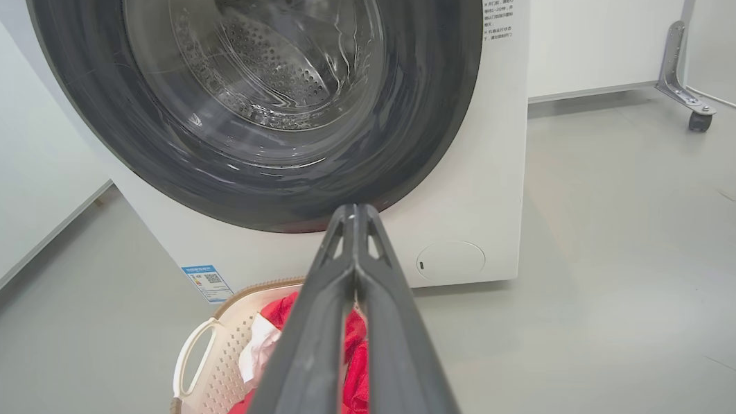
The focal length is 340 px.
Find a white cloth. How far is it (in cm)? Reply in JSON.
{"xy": [256, 354], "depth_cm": 47.9}
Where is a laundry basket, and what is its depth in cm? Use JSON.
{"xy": [204, 400], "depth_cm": 46.5}
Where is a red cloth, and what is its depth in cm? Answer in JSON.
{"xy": [355, 407], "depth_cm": 44.1}
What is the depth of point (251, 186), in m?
0.49
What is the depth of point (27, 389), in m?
0.70
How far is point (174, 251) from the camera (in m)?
0.61
